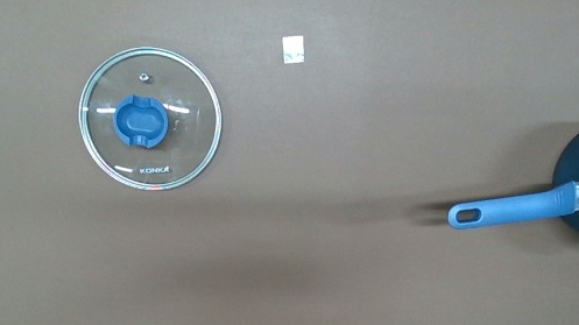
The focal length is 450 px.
[request] If a vertical crop line were drawn between the lid at (152,118) and the small paper tag at (292,48), which side, left or right, should you keep to retain the lid at (152,118)?
[reply] Left.
[request] From the camera's view, is it untrue that the small paper tag at (292,48) is not to the right of the lid at (152,118)?
[reply] Yes.
